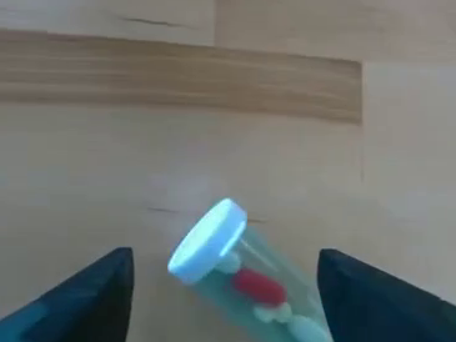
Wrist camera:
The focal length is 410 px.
pointing line of jaws within 0.05 metres of the toppled green bottle at (262, 297)
Answer in JSON.
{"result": true}
How far forward of the tool tip is the toppled green bottle at (262, 297), along the tool axis, in metres? Answer in JSON.
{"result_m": 0.010}
